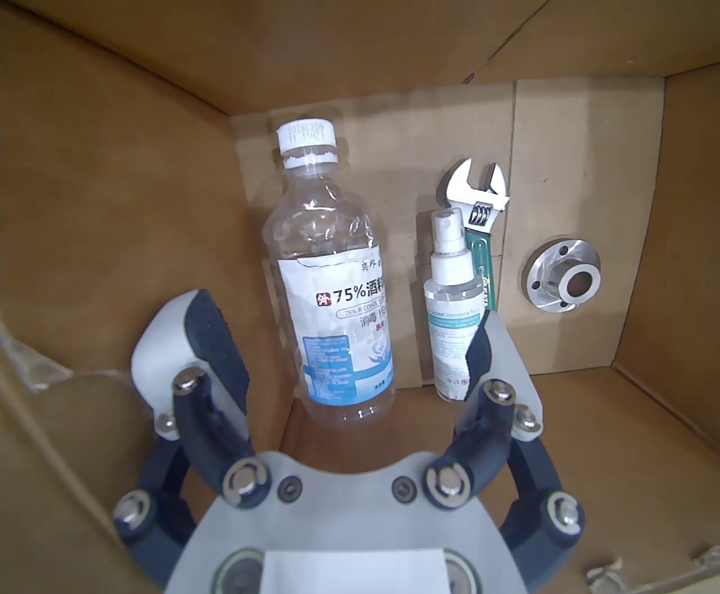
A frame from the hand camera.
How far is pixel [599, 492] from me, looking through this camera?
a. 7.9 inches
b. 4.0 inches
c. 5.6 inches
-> c.
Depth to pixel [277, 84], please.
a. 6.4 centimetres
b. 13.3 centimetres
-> b.
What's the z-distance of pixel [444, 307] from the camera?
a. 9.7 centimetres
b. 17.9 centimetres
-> b.
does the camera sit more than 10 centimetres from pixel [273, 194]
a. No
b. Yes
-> b.
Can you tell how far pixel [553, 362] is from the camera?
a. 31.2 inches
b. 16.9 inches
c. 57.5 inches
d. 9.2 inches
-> d.
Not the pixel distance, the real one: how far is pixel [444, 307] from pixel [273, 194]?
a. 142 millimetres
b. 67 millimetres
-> a.
